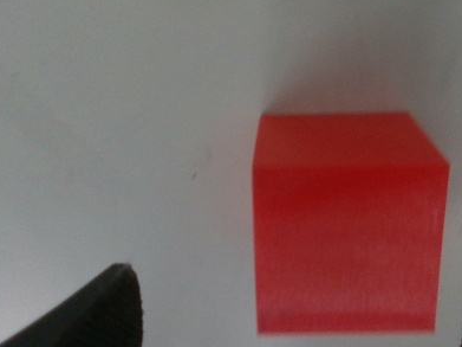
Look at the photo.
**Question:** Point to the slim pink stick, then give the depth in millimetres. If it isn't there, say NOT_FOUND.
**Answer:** NOT_FOUND

